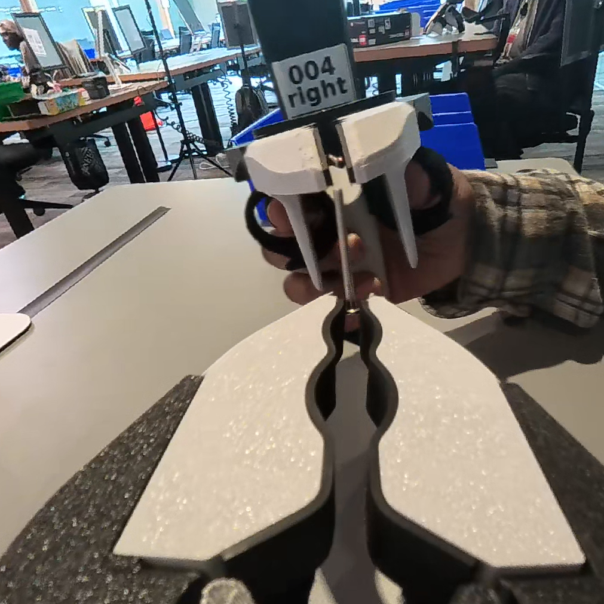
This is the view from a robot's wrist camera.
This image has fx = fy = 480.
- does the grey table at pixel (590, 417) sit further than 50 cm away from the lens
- no
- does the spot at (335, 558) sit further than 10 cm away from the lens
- yes
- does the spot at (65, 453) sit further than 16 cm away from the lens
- yes
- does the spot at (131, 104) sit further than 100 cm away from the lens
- yes
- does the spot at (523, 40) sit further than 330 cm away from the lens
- no
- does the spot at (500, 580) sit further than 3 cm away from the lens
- yes
